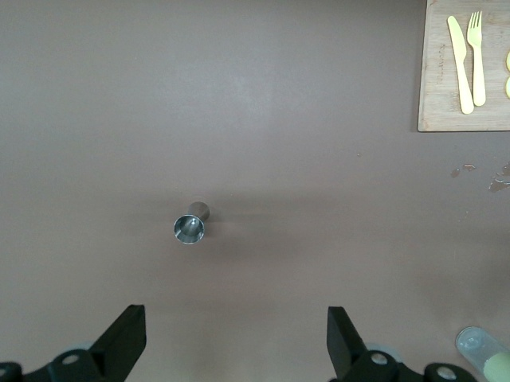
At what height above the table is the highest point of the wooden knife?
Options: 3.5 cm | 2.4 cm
2.4 cm

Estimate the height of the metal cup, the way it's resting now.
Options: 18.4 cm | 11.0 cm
11.0 cm

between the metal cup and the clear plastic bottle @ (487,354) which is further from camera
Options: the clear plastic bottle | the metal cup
the clear plastic bottle

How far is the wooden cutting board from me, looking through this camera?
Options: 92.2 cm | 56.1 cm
56.1 cm

